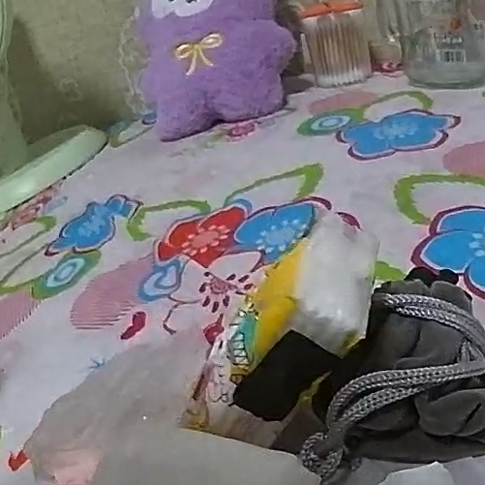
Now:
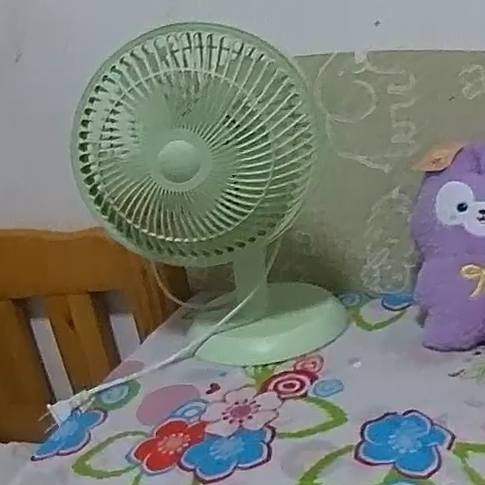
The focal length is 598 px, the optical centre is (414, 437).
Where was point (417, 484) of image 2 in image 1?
[84, 257]
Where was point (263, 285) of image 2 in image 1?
[11, 134]
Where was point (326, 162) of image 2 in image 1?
[68, 8]
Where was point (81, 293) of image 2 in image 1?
out of view
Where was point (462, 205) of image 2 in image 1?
out of view
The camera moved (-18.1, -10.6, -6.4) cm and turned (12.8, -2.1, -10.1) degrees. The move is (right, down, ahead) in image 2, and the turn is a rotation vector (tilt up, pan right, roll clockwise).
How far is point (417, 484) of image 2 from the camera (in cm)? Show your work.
Same point in image 1: (84, 257)
Lens distortion: too large to triangulate
Estimated depth: about 41.4 cm
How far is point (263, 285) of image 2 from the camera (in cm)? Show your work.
Same point in image 1: (11, 134)
Lens distortion: too large to triangulate
Estimated depth: about 58.8 cm
